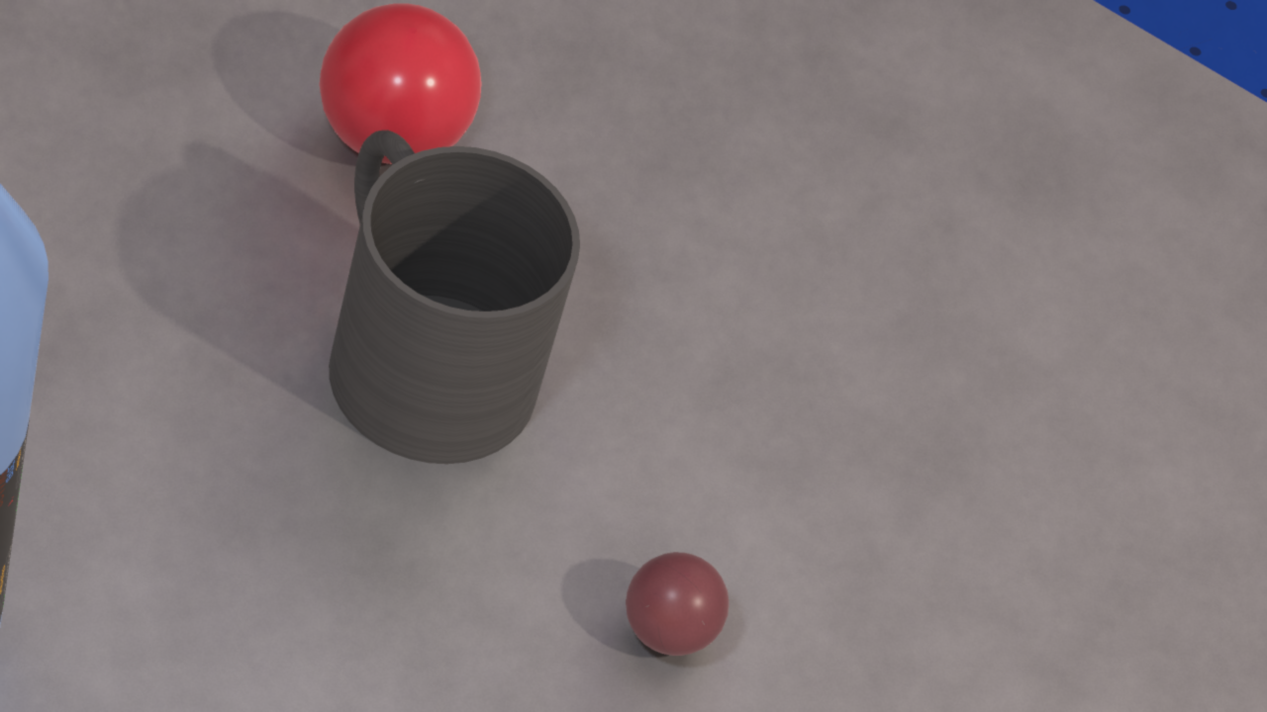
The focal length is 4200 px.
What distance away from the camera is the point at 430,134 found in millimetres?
1712

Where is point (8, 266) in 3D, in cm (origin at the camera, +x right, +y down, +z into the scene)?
(-20.2, -2.9, 135.7)

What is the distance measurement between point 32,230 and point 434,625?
11.72 inches

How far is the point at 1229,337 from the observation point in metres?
1.78

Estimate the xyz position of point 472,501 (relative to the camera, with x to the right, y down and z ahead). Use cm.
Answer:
(-6.3, 5.7, 165.2)

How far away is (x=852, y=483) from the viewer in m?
1.70

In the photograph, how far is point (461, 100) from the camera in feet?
5.62

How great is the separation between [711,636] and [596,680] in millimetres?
48

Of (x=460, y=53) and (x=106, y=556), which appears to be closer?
(x=106, y=556)

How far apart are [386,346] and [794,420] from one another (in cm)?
18.8

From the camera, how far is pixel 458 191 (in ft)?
5.43

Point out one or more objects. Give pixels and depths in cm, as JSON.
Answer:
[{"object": "mug", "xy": [457, 258], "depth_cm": 168.7}]

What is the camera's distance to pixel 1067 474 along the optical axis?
1.72 metres

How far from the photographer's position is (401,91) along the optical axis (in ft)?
5.58

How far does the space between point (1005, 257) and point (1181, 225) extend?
8.6 cm

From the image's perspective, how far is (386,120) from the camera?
5.591 ft

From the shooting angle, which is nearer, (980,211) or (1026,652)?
(1026,652)
